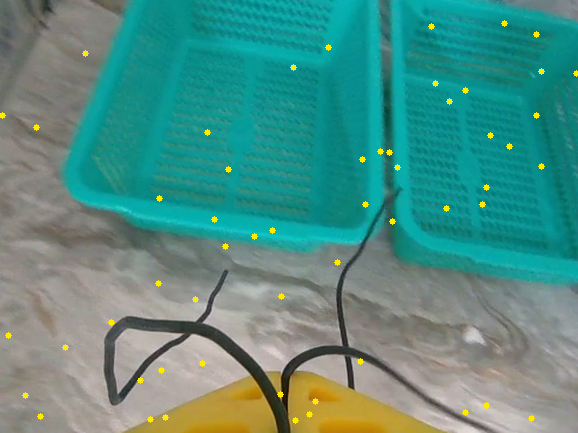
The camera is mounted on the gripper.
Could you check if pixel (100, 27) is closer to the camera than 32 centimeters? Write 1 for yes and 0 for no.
0
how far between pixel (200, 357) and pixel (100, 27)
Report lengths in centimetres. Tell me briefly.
About 44.4 centimeters apart.
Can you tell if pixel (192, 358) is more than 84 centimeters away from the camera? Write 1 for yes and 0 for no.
0
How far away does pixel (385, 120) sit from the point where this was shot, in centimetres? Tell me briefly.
The depth is 52.6 centimeters.
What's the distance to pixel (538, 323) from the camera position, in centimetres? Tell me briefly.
It's roughly 47.7 centimeters from the lens.
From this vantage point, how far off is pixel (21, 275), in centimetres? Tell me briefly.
Its depth is about 41.8 centimeters.
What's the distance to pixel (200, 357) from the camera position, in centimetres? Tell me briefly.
Its depth is about 40.8 centimeters.
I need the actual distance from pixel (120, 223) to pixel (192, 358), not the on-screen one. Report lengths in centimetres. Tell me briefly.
~15.5 centimeters
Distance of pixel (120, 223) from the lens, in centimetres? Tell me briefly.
I'd estimate 45.9 centimeters.
